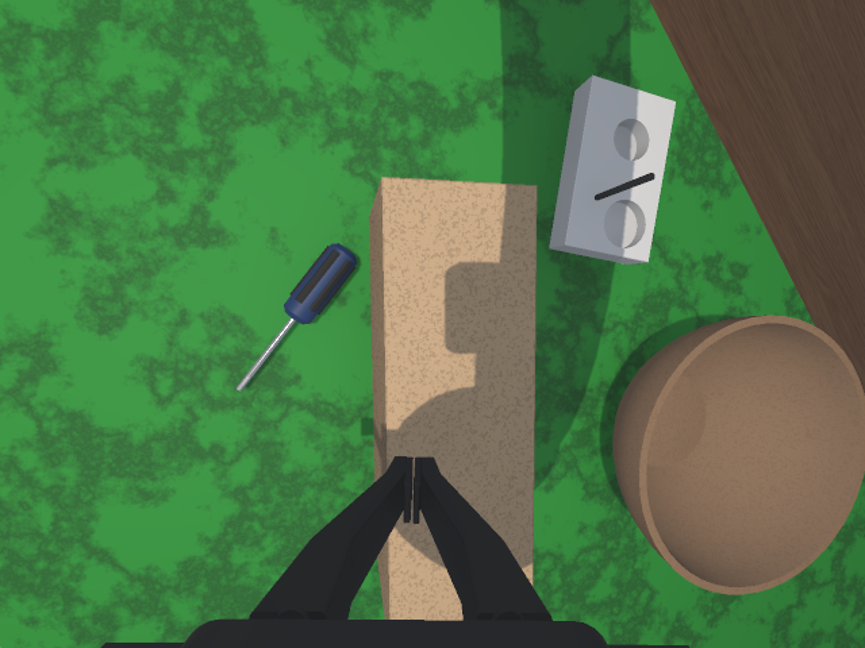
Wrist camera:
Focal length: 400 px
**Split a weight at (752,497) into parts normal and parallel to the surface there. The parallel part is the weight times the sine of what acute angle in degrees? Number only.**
57

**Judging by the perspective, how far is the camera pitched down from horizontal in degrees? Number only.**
77

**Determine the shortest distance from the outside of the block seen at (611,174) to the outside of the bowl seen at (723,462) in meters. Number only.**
0.054

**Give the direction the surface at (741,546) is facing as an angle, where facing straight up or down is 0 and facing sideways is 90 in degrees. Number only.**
67

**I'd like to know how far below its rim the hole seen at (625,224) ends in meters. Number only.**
0.008

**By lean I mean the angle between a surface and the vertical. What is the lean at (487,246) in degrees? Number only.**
90

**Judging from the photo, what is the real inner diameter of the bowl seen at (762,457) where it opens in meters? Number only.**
0.160

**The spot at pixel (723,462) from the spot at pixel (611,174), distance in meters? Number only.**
0.233

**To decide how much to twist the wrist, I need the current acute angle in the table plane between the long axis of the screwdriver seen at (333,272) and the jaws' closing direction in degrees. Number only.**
54

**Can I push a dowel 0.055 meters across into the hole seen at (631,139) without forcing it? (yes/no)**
no

